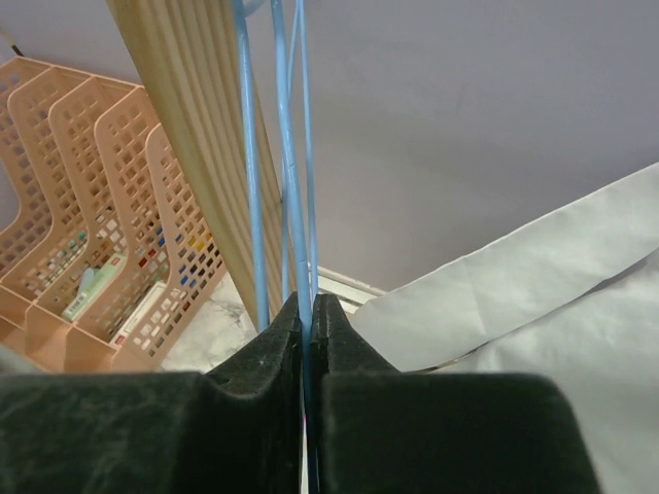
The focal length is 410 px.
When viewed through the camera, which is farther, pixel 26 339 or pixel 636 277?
pixel 26 339

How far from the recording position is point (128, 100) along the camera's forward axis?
484mm

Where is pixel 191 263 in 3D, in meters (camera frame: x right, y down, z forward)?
(-0.197, 0.021, 0.568)

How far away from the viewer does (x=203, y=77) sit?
157mm

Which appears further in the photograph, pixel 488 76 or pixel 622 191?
pixel 488 76

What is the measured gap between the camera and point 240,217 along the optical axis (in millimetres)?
216

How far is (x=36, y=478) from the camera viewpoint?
0.029 meters

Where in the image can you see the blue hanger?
[292,154]

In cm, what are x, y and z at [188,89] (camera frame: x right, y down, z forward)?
(-5.5, -6.1, 15.5)

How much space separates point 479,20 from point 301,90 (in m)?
0.174

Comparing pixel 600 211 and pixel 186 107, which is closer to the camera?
pixel 186 107

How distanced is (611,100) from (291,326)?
0.284m

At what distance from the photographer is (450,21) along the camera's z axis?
0.924 feet

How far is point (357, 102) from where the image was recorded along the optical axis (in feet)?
1.222

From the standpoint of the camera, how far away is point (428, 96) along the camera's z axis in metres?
0.333

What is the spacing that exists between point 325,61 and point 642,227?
273 millimetres

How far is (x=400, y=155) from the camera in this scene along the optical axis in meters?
0.396

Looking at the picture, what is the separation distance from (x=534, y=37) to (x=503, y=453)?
30.5 cm
